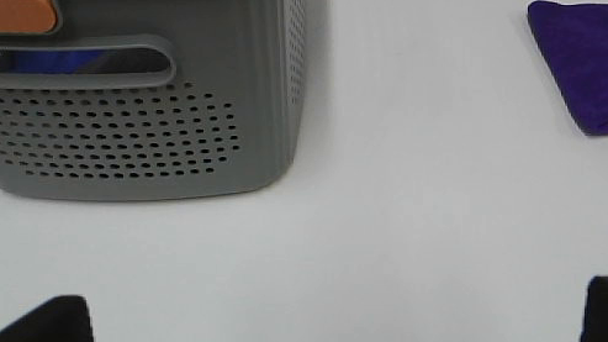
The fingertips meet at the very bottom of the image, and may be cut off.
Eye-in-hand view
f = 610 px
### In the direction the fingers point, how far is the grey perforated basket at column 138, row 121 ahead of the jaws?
about 26.3 cm

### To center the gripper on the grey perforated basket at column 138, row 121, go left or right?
left

